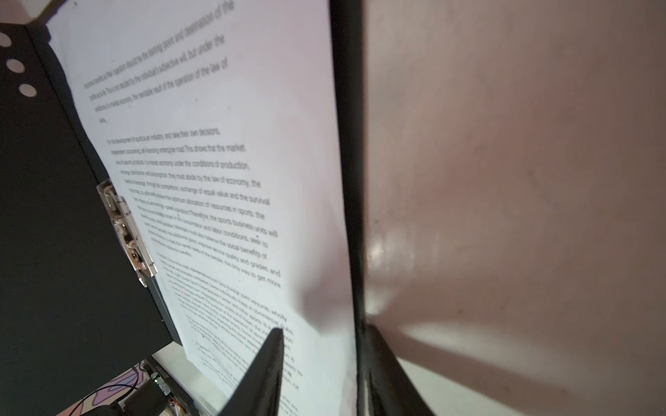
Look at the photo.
Give me the range from the camera to the files at x=216, y=180. No need to be exact. Write numbers in words. Answer: Ten centimetres
How much distance lies between the point at x=314, y=337 and the files at x=216, y=180, point to point? No need to be exact. Write numbers in words. Answer: Eight centimetres
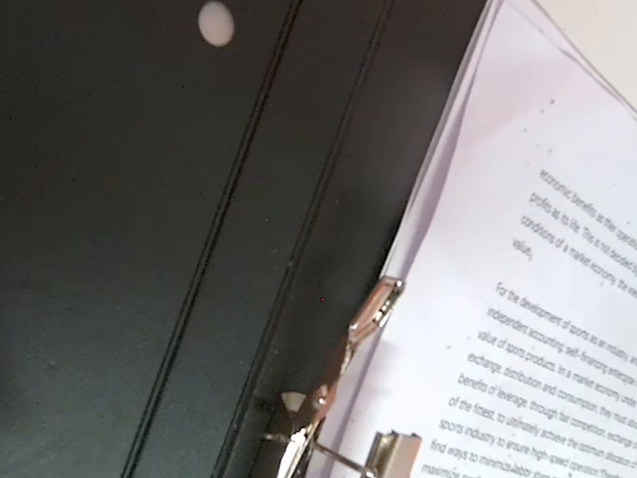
Give me the range from the camera to the point at x=635, y=269. No need to be exact. Write numbers in words. Answer: Twenty-one centimetres
How much distance lies between the point at x=345, y=251 and the point at x=332, y=56, point to point? No need to be exact. Write numbers in words. Answer: Four centimetres
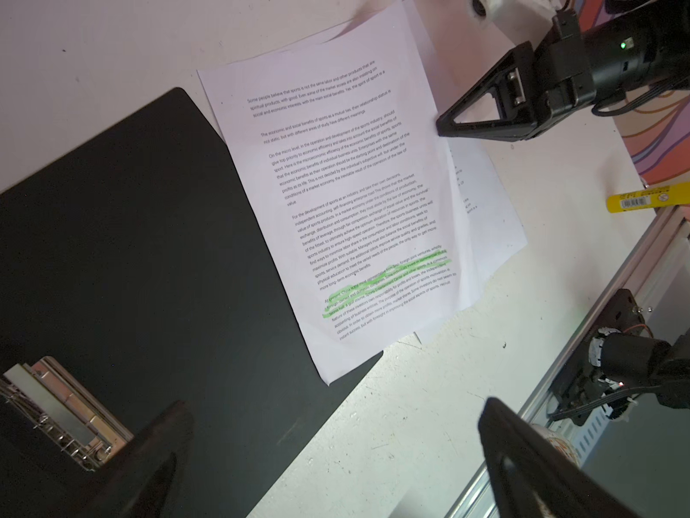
Give me the range from the camera to the files at x=345, y=202. No need to be exact. Write numbers in words. Answer: Thirty centimetres
How much distance lies between the yellow marker at x=661, y=194 and the files at x=345, y=202, point to point? No need to be exact. Write numbers in words. Answer: Forty-two centimetres
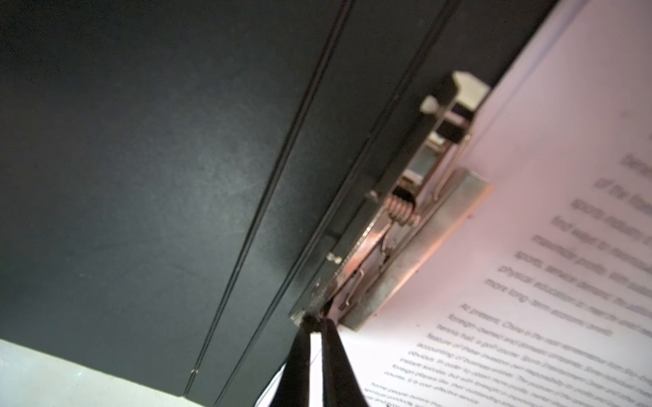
Give me the range from the camera to the files at x=529, y=282. No need to be exact. Write numbers in words. Answer: Eight centimetres
How much distance lies between the files at x=529, y=282 and the point at x=118, y=93, point to point? No need to be exact. Write numbers in words. Answer: Fourteen centimetres
